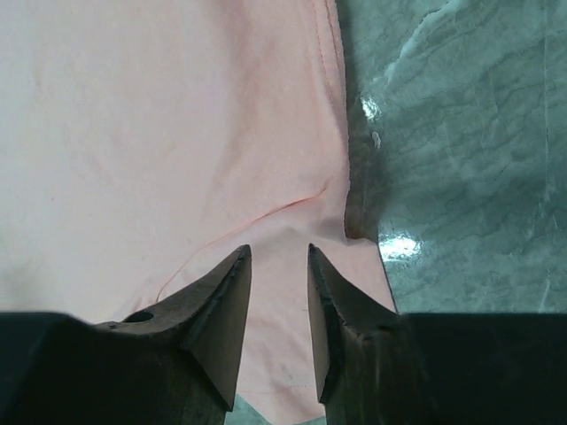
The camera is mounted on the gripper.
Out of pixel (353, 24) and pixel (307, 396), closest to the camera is pixel (353, 24).
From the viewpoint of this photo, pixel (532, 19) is 13.2 centimetres away.
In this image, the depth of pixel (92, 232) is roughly 32.2 centimetres.
